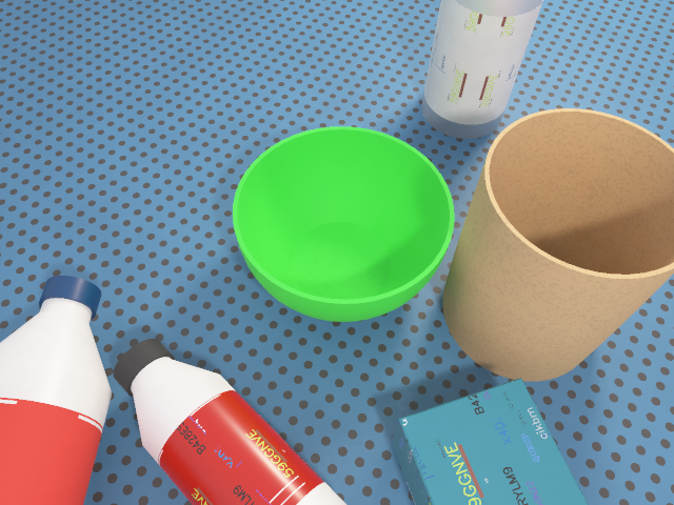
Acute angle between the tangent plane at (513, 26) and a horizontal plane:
90 deg
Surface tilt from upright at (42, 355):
55 deg
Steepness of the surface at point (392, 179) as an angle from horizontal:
69 deg
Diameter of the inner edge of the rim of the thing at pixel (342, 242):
12.1 cm
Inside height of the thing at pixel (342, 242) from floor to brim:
6.0 cm
